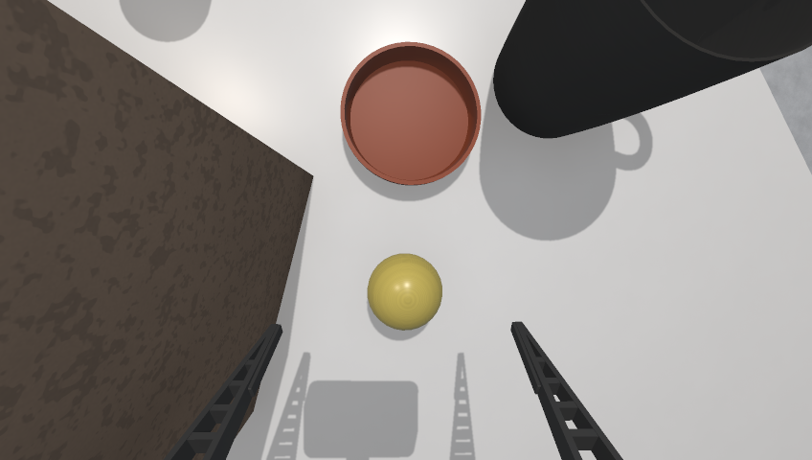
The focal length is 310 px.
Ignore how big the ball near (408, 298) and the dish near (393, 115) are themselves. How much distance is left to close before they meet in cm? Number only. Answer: 4
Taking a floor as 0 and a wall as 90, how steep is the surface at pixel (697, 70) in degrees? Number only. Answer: 89
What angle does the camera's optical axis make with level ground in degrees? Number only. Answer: 86
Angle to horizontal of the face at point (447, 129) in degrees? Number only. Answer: 0
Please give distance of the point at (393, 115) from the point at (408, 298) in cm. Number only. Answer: 12
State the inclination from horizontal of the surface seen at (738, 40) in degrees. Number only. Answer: 88
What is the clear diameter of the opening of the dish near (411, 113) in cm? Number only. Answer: 9
